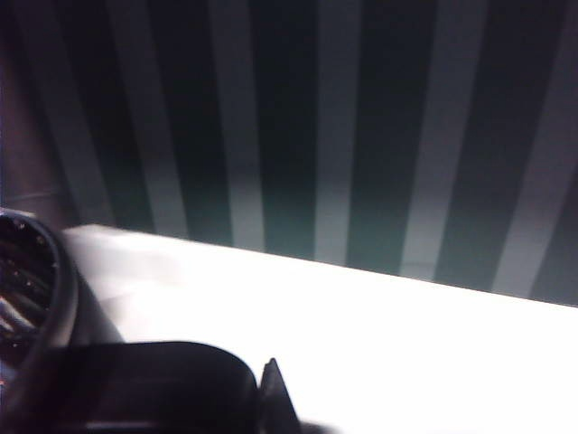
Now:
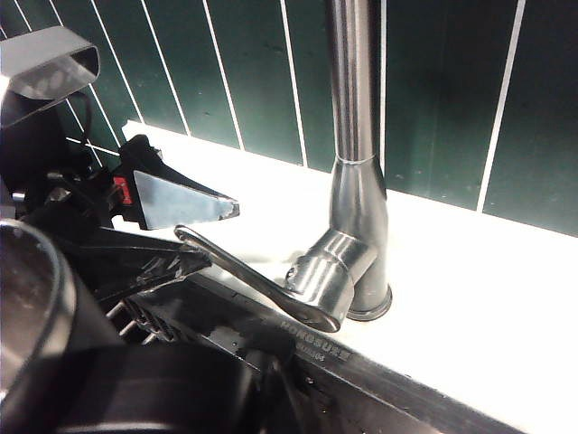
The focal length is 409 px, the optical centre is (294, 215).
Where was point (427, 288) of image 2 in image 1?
[147, 307]
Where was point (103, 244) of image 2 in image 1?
out of view
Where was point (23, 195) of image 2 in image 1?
out of view
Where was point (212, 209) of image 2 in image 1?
out of view
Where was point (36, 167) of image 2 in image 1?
out of view
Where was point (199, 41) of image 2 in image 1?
out of view
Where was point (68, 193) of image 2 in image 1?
out of view
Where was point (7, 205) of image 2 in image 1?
out of view
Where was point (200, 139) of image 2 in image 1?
out of view
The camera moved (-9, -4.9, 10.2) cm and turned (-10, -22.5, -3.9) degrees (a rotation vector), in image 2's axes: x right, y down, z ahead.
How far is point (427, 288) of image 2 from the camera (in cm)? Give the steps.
Same point in image 1: (147, 307)
Lens distortion: small
Corrected for the turn = (147, 307) rotated by (10, 22.5, 3.9) degrees = (312, 226)
Parallax in x = 312 − 427 = -115 px
Pixels from centre = 312 − 294 = 18 px
Depth = (focal length × move right − pixels from centre × move ahead) / parallax = (409 × (-9) − 18 × 10.2) / (-115) = (-3681 − 183.6) / (-115) = -3864.6 / (-115) = 33.6 cm
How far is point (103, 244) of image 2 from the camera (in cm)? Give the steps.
Same point in image 1: out of view, so can't triangulate
Estimated depth ≈ 20.0 cm
